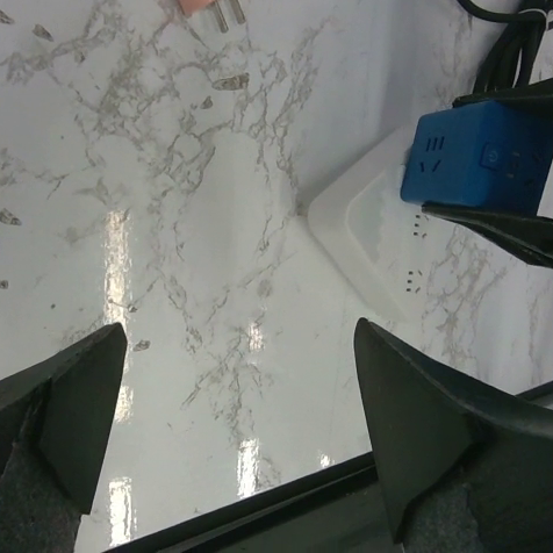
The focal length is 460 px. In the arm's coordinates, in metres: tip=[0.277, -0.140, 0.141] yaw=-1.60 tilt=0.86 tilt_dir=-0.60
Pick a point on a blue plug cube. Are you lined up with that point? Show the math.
Blue plug cube: at (482, 155)
Going straight down, the gripper lands at: (117, 271)
Offset right in the picture ≈ 0.181 m
Offset up in the picture ≈ 0.064 m
Picture right, in the arm's axes = (cos(yaw), sin(yaw)) = (cos(-1.60), sin(-1.60)) = (-0.029, -1.000)
Picture up, in the arm's axes = (-sin(yaw), cos(yaw)) = (1.000, -0.029)
Move = offset right × picture right + offset up × picture up = 0.181 × (-0.029, -1.000) + 0.064 × (1.000, -0.029) = (0.059, -0.183) m
Target = tip + move = (0.277, -0.140) + (0.059, -0.183) = (0.336, -0.323) m
Distance to move = √(0.059² + (-0.183)²) = 0.192 m
Lined up (within 0.02 m)? 0.192 ≥ 0.02, so no
